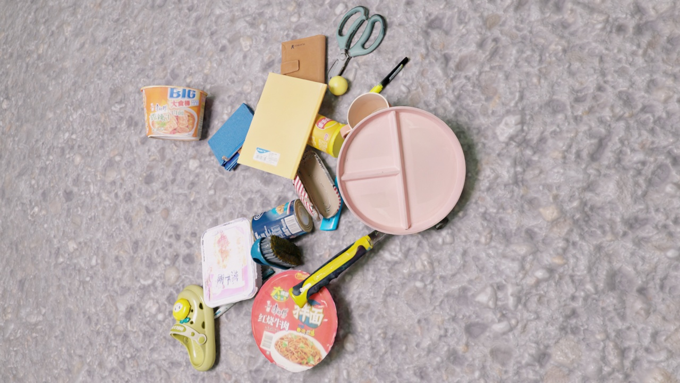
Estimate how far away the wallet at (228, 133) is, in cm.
112.1
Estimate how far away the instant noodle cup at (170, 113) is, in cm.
114.2
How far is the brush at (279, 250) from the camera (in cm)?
97.8
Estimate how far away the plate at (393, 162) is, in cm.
87.9
